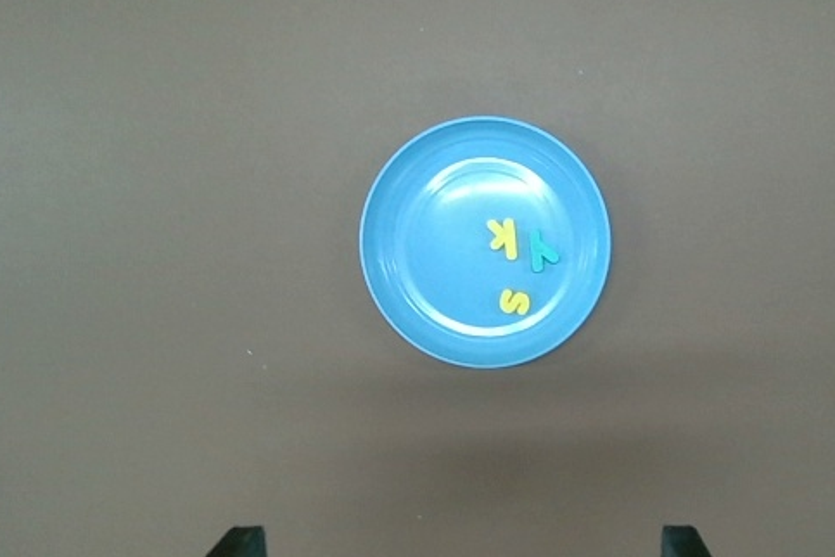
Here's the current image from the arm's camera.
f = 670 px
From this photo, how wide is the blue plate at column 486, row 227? 7.8 in
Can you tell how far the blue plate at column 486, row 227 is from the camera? Approximately 21.3 in.
